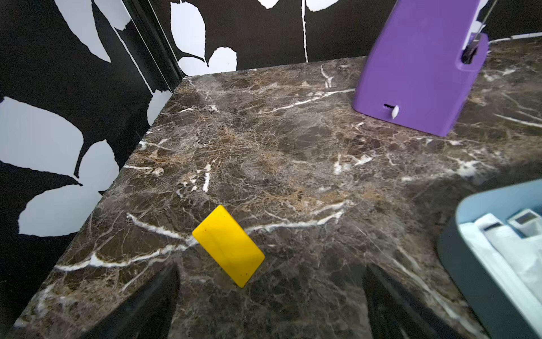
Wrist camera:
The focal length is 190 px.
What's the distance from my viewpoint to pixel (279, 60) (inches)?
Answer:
15.2 inches.
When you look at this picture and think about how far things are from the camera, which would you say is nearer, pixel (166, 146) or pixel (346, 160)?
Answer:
Pixel (346, 160).
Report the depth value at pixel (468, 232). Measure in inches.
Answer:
5.3 inches.
